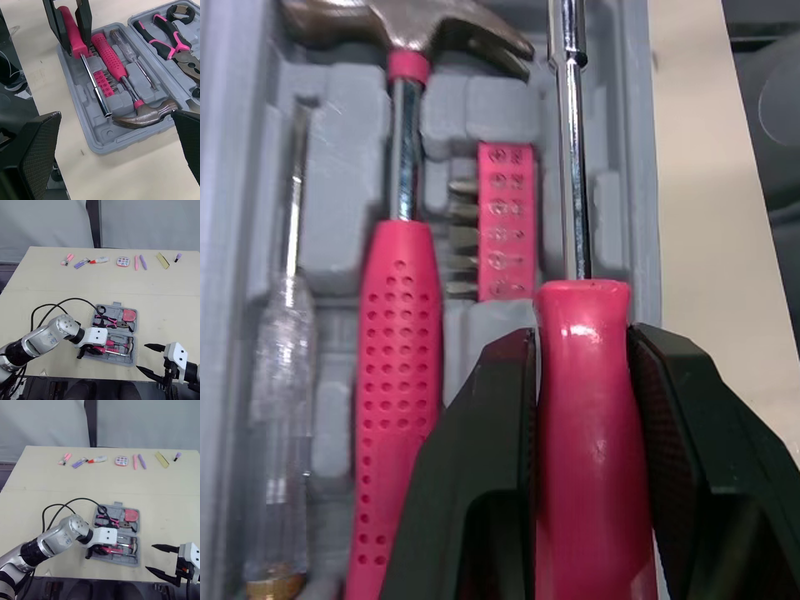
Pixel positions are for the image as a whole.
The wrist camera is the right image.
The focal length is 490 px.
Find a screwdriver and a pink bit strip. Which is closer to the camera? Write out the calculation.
Screwdriver: at (578, 414), depth ≈ 8.3 cm
Pink bit strip: at (503, 219), depth ≈ 13.6 cm
Comparison: 8.3 < 13.6
Closer to the camera: screwdriver
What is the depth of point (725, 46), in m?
0.17
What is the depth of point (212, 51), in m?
0.14
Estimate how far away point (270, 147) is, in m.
0.14
